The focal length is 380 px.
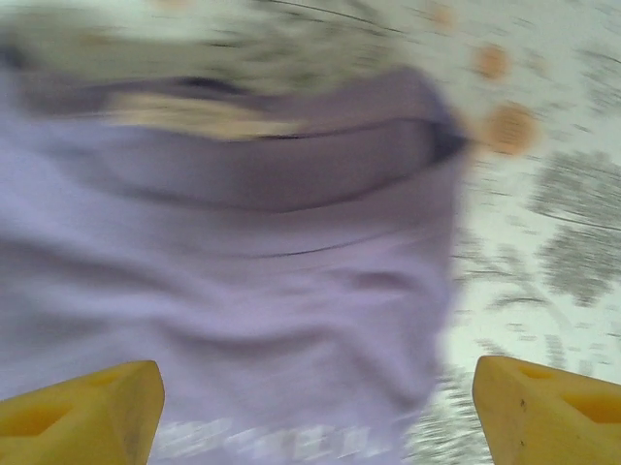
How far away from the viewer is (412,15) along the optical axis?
20.0 cm

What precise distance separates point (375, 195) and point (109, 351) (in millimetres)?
148

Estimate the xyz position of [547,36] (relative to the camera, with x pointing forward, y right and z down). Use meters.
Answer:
(0.214, 0.134, -0.112)

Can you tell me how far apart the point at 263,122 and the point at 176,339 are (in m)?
0.113

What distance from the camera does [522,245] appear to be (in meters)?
0.211

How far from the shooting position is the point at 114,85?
17.5 cm

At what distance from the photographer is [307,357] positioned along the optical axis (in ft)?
0.624

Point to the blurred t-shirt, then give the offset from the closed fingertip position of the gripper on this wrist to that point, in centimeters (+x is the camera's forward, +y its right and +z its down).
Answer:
[252, 252], offset (9.0, -3.0, -2.6)

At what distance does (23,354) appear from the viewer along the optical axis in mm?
165

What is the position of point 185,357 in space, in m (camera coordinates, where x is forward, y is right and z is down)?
(0.180, -0.061, 0.060)

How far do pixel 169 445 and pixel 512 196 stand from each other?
0.219 metres

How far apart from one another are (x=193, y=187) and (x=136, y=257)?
42mm

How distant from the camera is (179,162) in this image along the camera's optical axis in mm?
179

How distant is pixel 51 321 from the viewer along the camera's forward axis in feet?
0.552

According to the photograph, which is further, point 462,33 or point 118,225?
point 462,33

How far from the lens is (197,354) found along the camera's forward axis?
0.181 metres

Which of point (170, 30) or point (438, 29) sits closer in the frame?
point (170, 30)
